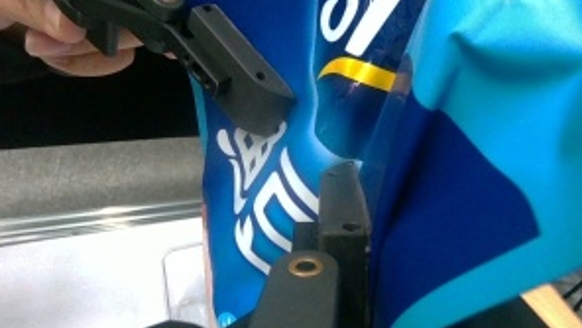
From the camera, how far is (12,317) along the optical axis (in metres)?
0.382

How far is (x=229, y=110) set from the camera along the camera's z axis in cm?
13.0

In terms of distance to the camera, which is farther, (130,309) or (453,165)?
(130,309)

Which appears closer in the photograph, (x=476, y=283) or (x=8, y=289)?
(x=476, y=283)

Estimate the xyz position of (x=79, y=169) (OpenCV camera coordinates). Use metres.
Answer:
(-0.697, 0.021, 1.452)

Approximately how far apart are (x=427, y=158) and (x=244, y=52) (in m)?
0.079

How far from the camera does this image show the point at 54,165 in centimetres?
146.3

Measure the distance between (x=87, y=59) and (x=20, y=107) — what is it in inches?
46.93

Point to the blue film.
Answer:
(492, 122)

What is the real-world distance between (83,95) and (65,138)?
0.657 ft

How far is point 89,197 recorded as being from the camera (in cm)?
136.5

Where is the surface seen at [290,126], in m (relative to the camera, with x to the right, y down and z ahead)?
(0.000, -0.010, 0.120)

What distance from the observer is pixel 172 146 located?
5.168ft

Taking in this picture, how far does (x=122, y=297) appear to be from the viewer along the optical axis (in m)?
0.404

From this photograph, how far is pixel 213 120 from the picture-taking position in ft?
0.543

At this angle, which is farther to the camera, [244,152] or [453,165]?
[244,152]

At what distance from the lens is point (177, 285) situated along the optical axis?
1.363 ft
